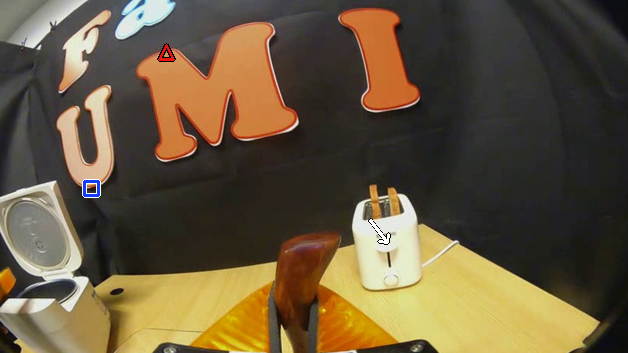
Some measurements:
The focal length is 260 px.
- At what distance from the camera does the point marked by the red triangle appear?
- 46.2 cm
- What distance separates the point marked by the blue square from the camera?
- 52.7 cm
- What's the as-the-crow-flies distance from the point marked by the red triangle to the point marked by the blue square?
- 50.0 cm
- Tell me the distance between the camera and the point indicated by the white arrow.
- 40.9 cm
